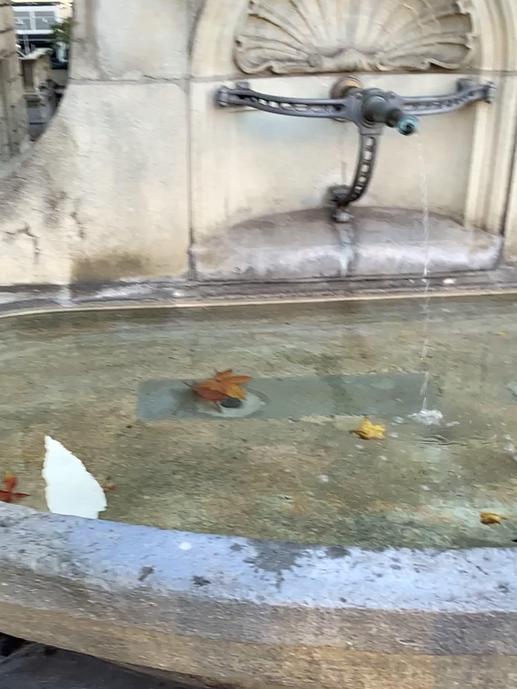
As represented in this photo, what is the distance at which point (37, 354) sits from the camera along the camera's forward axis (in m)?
2.45

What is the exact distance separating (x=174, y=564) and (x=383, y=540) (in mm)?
1157

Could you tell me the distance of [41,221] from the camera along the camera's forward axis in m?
2.39

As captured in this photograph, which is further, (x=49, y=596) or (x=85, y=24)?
(x=85, y=24)

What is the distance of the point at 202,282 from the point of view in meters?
2.50

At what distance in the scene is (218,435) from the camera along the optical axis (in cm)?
278

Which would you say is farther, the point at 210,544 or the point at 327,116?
the point at 327,116

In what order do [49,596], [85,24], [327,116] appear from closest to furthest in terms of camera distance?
[49,596] < [85,24] < [327,116]

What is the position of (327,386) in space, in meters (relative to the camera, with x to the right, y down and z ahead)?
(0.22, 0.14, 2.72)

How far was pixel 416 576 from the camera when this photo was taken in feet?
4.15

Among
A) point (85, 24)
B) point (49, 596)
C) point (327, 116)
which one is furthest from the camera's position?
point (327, 116)

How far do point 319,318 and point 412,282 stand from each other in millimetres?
294

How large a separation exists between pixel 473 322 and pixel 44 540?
1.73 m

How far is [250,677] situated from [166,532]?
29 centimetres

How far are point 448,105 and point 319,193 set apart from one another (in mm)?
447

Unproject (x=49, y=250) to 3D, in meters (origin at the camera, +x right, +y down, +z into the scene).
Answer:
(-0.60, -0.27, 2.42)

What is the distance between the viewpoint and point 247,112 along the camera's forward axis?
7.95ft

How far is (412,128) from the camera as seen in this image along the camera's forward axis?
252cm

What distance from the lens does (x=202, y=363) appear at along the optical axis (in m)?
2.58

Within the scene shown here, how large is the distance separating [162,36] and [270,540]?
135cm

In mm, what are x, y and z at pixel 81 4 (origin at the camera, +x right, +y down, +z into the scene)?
(-454, -872, 2204)

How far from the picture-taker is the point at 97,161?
2341mm
